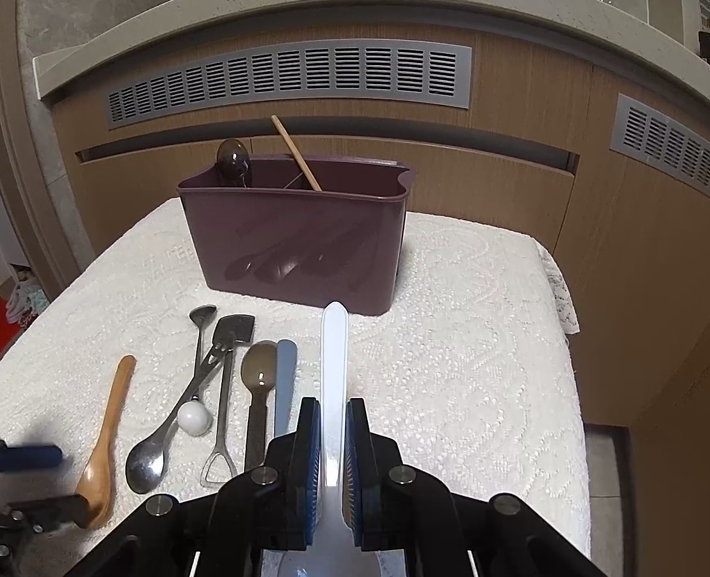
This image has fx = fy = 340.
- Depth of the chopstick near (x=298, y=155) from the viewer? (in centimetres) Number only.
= 28.3
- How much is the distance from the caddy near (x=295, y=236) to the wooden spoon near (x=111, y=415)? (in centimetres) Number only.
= 18.9
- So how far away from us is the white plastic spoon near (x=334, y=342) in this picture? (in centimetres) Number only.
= 13.0
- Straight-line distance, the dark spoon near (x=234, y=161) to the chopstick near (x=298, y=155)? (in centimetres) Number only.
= 6.3
